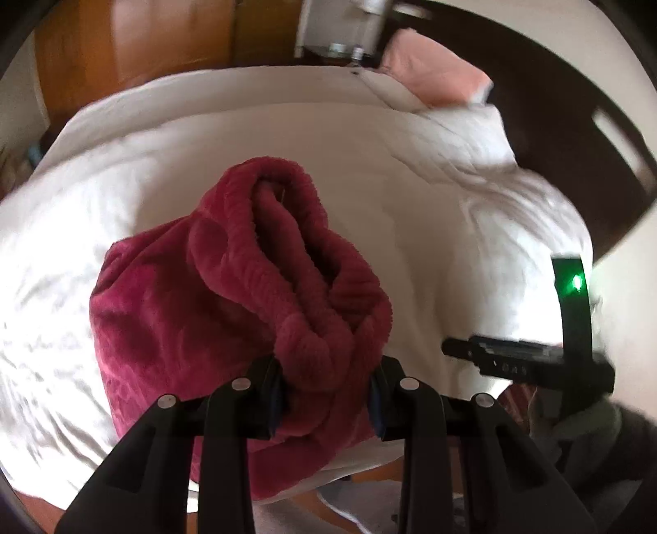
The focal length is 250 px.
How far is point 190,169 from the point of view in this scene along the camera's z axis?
34.4 cm

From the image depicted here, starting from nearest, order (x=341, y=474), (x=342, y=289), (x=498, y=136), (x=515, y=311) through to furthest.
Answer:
(x=342, y=289)
(x=341, y=474)
(x=515, y=311)
(x=498, y=136)

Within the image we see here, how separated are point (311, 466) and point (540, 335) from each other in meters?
0.44

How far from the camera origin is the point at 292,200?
0.409 feet

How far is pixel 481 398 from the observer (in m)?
0.07

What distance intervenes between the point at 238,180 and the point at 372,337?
0.10 meters

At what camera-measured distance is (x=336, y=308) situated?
3.89 inches

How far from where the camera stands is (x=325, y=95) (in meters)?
0.91

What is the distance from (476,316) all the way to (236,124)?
53.3cm

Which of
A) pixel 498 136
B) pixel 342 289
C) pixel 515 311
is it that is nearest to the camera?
pixel 342 289

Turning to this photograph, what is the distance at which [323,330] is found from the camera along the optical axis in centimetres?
9.2

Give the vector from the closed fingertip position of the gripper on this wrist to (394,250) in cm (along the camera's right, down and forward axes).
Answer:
(10.0, -6.5, 23.6)

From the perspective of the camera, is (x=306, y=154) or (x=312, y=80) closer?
(x=306, y=154)

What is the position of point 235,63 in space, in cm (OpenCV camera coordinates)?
(-100.8, -230.5, 197.2)

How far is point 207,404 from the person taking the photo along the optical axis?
0.07m

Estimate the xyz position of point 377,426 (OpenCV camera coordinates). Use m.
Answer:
(0.016, 0.049, 0.069)

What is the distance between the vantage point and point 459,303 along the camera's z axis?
31.8 centimetres

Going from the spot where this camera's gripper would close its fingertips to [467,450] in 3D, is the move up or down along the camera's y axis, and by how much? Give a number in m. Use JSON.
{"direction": "down", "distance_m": 0.020}

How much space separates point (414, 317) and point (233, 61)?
10.154 feet

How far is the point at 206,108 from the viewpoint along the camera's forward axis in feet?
2.31

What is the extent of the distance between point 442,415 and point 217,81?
133.7 centimetres

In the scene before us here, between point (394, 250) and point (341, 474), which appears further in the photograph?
point (394, 250)

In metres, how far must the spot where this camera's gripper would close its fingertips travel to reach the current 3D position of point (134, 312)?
0.13

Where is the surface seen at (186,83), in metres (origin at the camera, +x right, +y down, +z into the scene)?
(-0.670, -0.897, 0.825)

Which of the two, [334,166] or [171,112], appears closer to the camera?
[334,166]

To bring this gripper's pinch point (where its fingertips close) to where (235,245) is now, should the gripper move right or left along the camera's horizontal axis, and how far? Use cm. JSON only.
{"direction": "left", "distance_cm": 3.9}

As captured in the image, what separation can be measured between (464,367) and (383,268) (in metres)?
0.19
